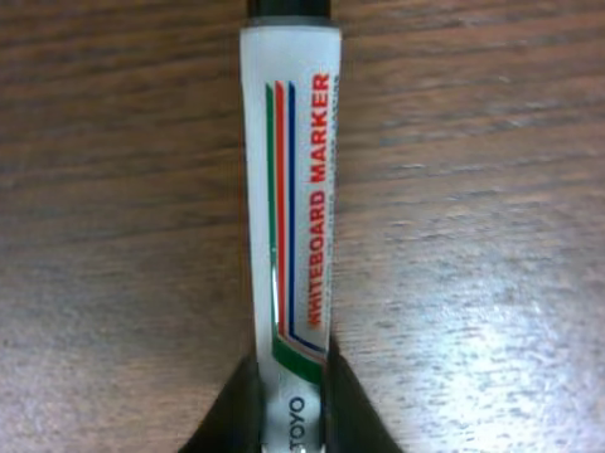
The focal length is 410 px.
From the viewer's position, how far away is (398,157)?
0.082m

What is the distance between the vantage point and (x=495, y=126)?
0.080 m

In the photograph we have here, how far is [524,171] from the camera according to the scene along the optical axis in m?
0.083

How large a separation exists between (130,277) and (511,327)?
0.087 metres

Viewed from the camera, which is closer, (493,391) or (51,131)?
(51,131)

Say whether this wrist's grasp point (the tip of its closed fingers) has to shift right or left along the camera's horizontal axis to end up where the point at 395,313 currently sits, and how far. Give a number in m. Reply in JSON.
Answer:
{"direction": "right", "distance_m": 0.023}

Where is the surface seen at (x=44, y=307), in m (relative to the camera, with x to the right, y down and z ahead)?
(-0.059, 0.019, 0.092)

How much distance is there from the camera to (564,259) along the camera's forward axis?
0.089m

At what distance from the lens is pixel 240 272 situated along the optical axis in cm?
8.9

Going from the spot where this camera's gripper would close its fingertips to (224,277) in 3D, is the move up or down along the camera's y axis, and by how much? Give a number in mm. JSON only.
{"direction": "up", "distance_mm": 23}

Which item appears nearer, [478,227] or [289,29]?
[289,29]

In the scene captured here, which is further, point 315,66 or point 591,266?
point 591,266

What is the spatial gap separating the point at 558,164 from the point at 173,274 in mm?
83

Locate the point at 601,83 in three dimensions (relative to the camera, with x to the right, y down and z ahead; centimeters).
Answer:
(5.6, -2.7, 7.7)

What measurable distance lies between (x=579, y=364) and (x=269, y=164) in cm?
8.9

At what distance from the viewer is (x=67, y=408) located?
102mm

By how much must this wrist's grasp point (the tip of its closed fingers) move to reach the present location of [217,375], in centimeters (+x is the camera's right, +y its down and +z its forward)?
(-1.9, 0.2, 0.4)

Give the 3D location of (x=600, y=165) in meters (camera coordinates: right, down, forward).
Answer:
(0.060, -0.012, 0.082)

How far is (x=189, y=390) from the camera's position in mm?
100

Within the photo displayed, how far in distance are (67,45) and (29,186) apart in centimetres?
3.0

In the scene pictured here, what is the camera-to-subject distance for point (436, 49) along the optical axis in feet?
0.247

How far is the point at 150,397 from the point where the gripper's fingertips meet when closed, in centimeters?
3.7

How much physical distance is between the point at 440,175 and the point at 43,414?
112mm

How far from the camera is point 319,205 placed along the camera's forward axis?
70 millimetres

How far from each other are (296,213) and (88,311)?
5.8 cm
